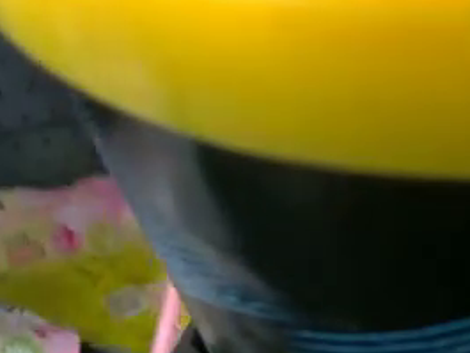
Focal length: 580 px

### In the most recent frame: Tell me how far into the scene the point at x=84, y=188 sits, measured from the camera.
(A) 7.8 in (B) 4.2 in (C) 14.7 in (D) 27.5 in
(C)

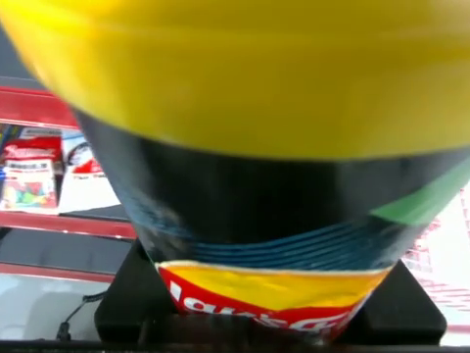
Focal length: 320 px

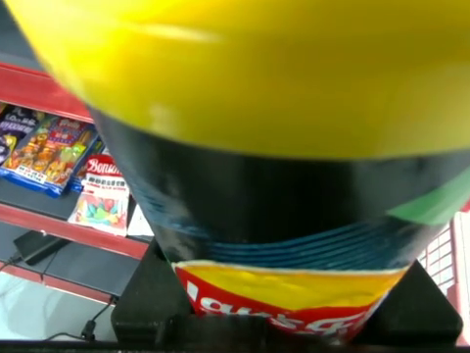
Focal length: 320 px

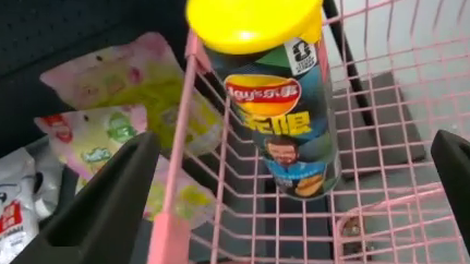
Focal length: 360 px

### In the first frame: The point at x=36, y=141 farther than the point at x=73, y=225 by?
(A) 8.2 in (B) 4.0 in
(B)

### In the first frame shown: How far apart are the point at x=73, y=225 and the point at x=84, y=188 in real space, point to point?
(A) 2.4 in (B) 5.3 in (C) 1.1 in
(C)

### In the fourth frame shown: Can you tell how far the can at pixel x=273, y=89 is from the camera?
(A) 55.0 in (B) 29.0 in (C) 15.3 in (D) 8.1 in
(D)

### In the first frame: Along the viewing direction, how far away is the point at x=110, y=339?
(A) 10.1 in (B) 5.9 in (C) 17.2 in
(C)

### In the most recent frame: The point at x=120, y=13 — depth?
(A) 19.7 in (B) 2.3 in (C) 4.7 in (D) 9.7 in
(A)

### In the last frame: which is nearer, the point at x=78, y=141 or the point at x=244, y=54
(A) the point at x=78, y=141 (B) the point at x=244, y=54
(B)

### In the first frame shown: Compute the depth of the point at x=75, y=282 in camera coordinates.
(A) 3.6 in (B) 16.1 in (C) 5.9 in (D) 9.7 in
(B)

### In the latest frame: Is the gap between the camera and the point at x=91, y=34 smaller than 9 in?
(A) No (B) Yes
(A)

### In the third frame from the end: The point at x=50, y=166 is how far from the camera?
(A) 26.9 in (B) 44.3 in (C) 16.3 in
(A)

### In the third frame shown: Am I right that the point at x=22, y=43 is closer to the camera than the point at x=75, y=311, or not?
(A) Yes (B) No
(A)

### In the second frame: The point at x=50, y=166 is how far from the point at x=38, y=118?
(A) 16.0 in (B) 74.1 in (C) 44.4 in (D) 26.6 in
(A)

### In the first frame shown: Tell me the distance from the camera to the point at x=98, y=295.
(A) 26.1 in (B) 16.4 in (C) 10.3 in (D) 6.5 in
(B)

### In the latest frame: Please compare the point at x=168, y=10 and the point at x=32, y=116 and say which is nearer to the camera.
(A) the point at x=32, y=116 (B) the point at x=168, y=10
(B)

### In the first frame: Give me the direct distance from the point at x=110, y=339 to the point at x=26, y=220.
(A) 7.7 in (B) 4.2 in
(B)

